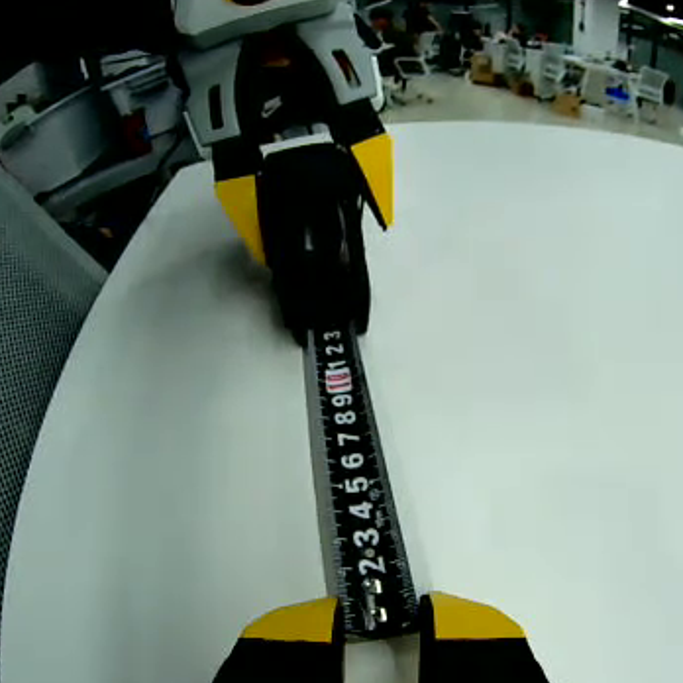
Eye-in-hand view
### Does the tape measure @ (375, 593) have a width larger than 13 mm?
yes

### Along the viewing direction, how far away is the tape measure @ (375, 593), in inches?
5

